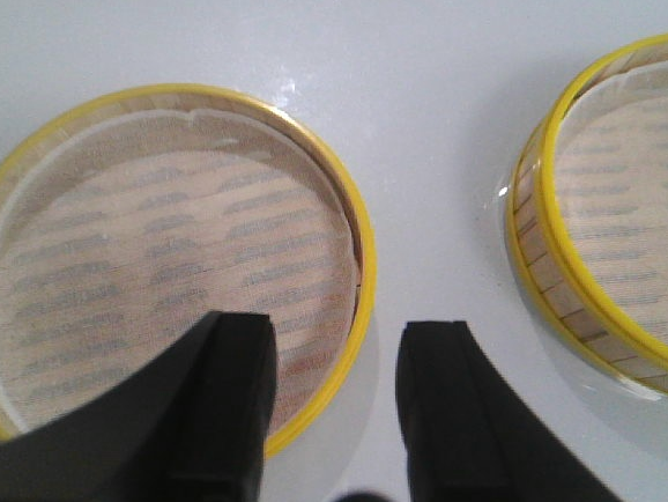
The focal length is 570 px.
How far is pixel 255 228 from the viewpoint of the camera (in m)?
0.351

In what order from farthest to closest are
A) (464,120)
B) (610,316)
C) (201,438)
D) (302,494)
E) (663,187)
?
(464,120), (663,187), (302,494), (610,316), (201,438)

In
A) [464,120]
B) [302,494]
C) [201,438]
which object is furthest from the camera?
[464,120]

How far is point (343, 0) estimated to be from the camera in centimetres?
42.7

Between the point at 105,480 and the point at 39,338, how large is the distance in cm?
30.8

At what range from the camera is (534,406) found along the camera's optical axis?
34.2 cm

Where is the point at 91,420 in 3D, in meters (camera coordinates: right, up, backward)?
(-0.032, -0.022, -0.077)

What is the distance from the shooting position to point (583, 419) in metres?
0.340

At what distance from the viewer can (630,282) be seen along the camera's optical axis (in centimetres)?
33.3

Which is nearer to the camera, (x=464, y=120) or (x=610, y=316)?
(x=610, y=316)

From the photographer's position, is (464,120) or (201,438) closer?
(201,438)

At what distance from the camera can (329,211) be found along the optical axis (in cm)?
34.1

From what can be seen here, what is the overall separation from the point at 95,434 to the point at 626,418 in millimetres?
344

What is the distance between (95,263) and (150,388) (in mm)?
289

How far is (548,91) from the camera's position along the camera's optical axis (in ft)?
1.328

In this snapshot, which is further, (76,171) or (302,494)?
(76,171)

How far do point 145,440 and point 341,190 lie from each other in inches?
10.22

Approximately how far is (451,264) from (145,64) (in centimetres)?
26.0

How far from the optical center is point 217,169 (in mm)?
364

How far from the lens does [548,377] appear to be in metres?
0.347

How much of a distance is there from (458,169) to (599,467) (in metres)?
0.200

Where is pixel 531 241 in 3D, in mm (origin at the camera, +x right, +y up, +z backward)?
(117, 6, -337)

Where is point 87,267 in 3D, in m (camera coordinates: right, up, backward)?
(-0.149, -0.010, -0.348)
